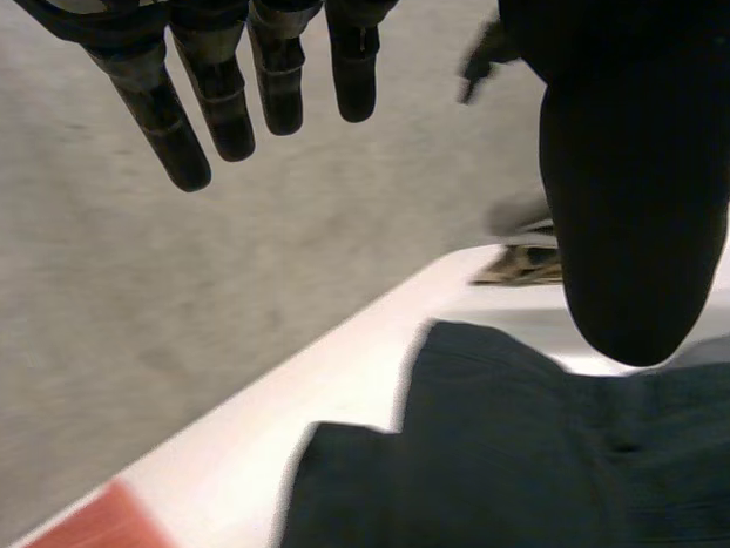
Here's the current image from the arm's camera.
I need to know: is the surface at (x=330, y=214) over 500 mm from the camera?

yes

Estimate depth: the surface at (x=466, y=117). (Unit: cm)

Roughly 110.3 cm from the viewpoint.

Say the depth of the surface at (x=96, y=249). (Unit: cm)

60.1 cm.

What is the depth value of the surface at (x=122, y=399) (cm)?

It's roughly 60.6 cm from the lens.

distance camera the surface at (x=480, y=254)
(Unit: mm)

Around 891 mm.

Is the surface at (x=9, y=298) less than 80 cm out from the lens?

yes

